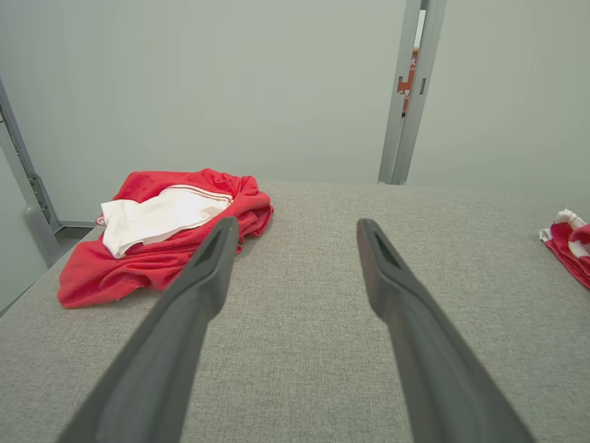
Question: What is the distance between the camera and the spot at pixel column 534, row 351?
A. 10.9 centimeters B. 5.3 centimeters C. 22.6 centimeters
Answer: C. 22.6 centimeters

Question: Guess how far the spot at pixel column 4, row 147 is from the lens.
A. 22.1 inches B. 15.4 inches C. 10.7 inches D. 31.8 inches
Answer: A. 22.1 inches

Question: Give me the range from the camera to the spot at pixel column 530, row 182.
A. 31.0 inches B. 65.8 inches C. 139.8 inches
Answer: A. 31.0 inches

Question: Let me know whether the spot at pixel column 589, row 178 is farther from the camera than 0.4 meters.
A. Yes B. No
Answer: A. Yes

